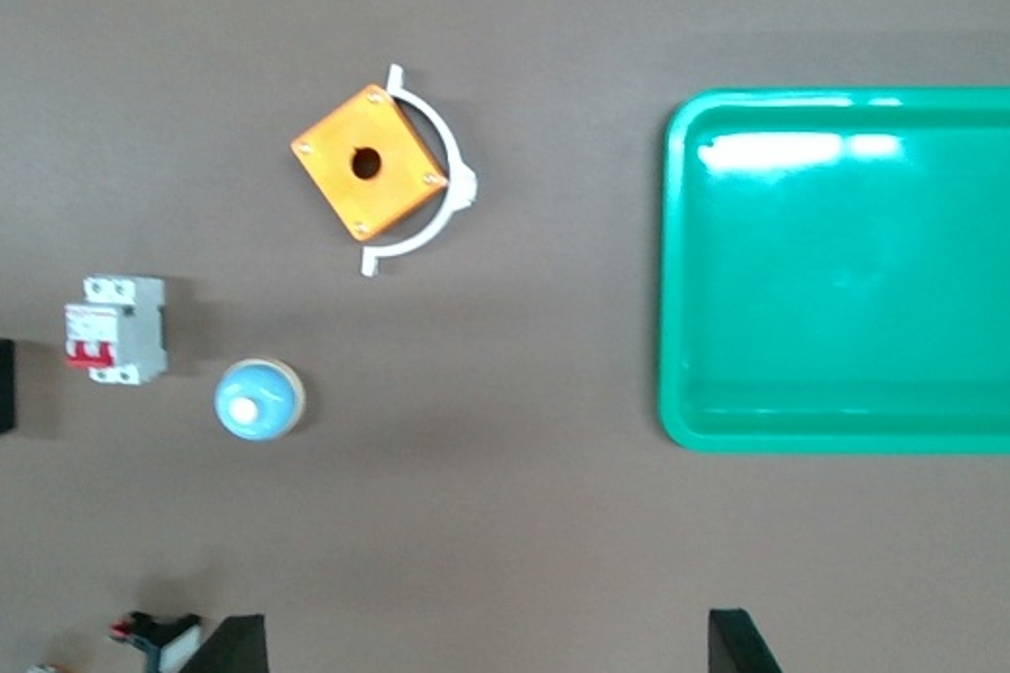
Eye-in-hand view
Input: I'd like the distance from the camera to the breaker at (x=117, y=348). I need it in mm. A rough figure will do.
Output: 528
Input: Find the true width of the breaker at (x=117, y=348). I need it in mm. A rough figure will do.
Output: 65
